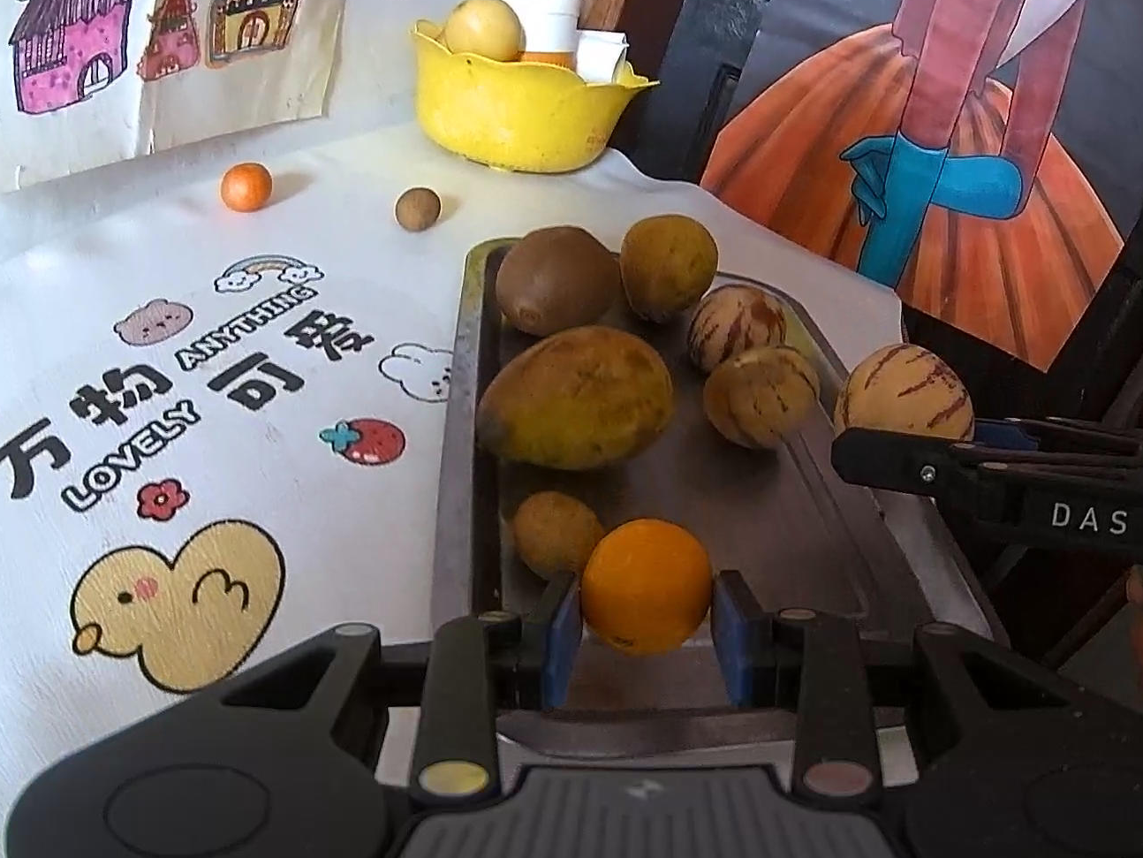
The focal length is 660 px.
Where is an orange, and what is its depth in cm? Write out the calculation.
Location: (647, 584)
Edge pixels: (646, 519), (646, 654)
Size in the image = 654 - 519 = 135 px
True size ≈ 3.2 cm
Depth = focal length × true size / size in the image = 660 × 3.2 / 135 = 15.6 cm
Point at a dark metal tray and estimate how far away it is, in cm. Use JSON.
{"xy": [774, 517], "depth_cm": 25.8}
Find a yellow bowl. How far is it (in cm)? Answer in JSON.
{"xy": [524, 117], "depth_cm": 44.1}
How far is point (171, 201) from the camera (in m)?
0.306
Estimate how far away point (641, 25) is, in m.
0.671
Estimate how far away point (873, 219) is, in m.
0.808
